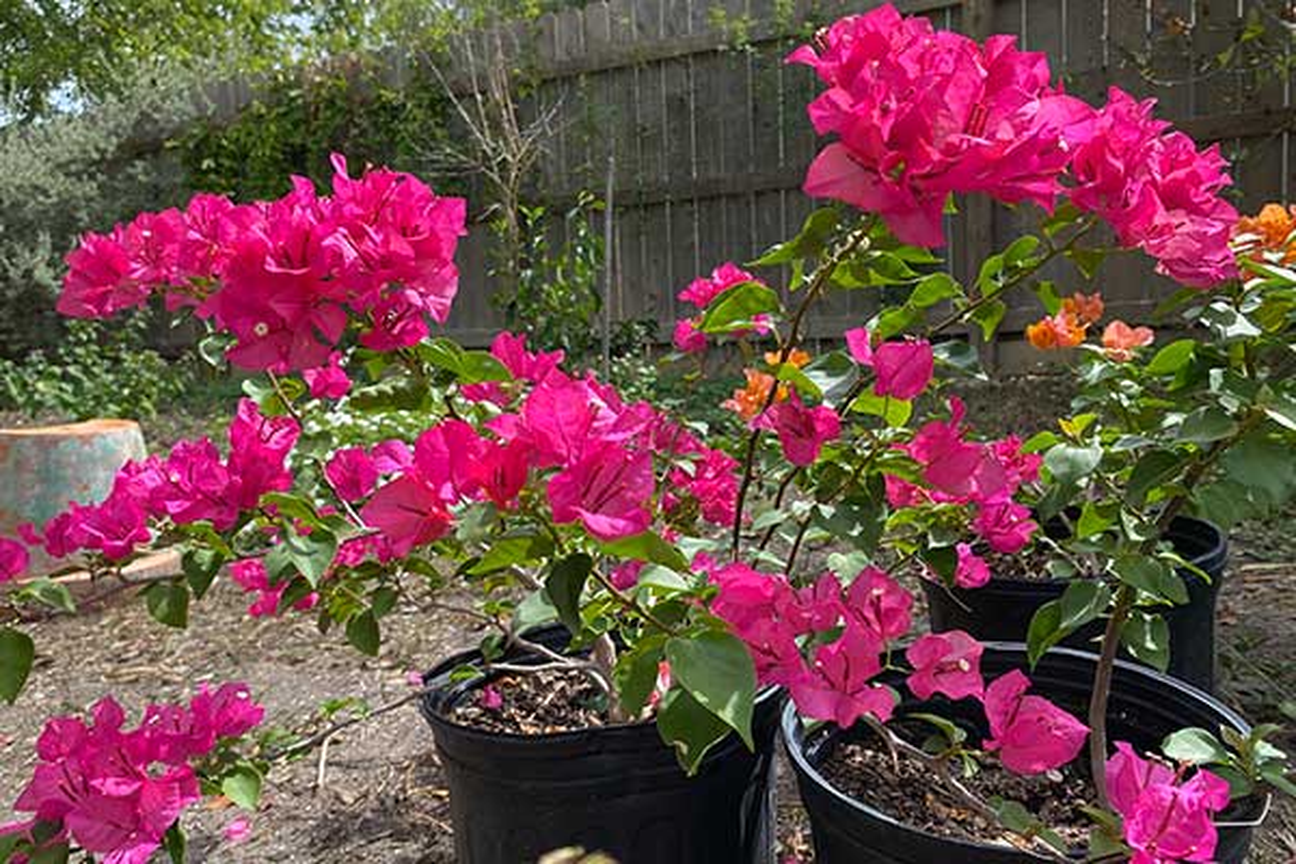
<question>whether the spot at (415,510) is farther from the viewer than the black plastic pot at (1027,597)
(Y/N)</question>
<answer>N</answer>
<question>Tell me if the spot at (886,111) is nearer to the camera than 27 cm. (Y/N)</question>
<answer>N</answer>
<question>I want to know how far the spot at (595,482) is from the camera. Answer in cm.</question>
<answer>About 64.1 cm.</answer>
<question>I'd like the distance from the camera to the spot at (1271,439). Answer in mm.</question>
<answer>I'd estimate 718 mm.</answer>
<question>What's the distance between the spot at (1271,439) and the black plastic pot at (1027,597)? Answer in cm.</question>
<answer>My estimate is 56.0 cm.</answer>
